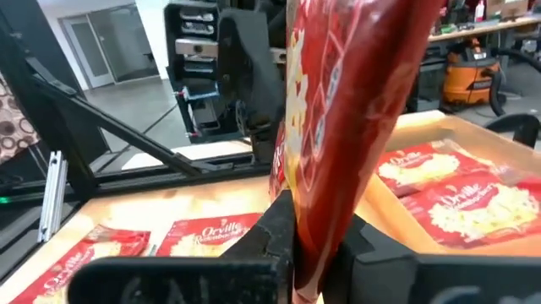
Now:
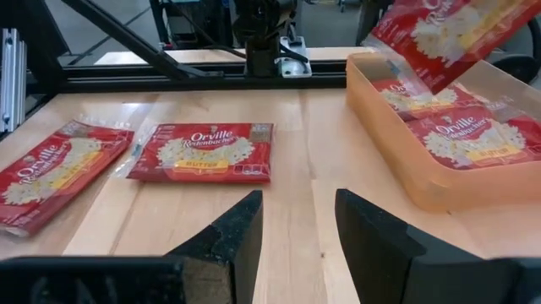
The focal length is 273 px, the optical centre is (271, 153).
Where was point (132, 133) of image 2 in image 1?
[149, 232]
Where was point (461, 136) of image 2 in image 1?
[468, 206]
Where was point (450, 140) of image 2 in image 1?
[456, 212]
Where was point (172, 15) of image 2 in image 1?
[197, 108]
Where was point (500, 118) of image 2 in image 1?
[508, 182]
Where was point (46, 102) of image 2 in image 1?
[79, 209]
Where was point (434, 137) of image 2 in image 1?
[440, 209]
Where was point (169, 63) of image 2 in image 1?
[183, 162]
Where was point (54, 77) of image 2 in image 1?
[87, 185]
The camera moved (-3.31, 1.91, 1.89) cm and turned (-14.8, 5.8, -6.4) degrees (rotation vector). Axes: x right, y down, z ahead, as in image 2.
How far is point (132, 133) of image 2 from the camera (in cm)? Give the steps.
Same point in image 1: (149, 232)
Lens distortion: small
With the camera's turn undone = (149, 232) rotated by (14.8, -5.8, 6.4) degrees = (115, 146)
Disparity in x = 115 - 132 = -17 px
Pixels from centre = 115 - 271 = -156 px
Depth = (focal length * move right - pixels from centre * move ahead) / disparity = (273 * (-3.31) - (-156) * 1.89) / (-17) = (-903.63 - (-294.84)) / (-17) = -608.79 / (-17) = 35.8 cm
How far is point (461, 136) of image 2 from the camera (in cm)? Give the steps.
Same point in image 1: (468, 206)
Lens distortion: small
With the camera's turn undone = (468, 206) rotated by (14.8, -5.8, 6.4) degrees = (422, 152)
Disparity in x = 422 - 461 = -39 px
Pixels from centre = 422 - 271 = 151 px
Depth = (focal length * move right - pixels from centre * move ahead) / disparity = (273 * (-3.31) - 151 * 1.89) / (-39) = (-903.63 - 285.39) / (-39) = -1189.02 / (-39) = 30.5 cm
